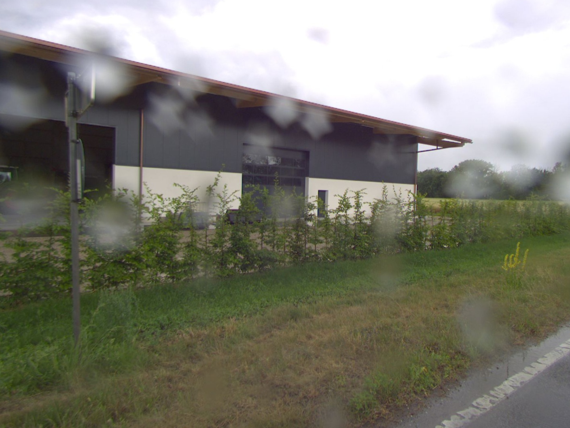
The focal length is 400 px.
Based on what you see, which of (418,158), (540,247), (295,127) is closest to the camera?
(540,247)

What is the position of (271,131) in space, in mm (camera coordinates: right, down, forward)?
(-944, -5585, 28267)

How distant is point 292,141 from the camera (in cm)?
2951

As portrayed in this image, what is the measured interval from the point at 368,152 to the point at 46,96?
78.8 ft

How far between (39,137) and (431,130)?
117ft

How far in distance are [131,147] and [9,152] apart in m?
22.3

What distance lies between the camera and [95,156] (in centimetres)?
4183

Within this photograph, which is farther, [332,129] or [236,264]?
[332,129]

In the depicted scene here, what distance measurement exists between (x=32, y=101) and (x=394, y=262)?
61.6ft

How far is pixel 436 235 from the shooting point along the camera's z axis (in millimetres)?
12936

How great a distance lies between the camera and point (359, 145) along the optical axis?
34.0 m

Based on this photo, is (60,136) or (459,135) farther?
(60,136)

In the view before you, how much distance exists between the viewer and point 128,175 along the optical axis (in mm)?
22612

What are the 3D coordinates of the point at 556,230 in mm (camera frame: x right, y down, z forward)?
(13160, 755, 18848)

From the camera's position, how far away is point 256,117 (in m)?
27.4

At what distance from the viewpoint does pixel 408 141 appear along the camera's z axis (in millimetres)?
38205

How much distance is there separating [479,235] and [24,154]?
39.5 meters

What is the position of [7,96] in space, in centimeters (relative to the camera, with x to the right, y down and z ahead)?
(-1285, -525, 1910)

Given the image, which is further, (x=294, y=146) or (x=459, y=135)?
(x=459, y=135)

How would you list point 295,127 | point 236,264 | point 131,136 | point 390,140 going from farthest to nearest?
1. point 390,140
2. point 295,127
3. point 131,136
4. point 236,264

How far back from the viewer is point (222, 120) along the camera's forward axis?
25.9m

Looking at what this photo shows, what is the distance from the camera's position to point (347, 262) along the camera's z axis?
372 inches

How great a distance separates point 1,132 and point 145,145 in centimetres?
2266
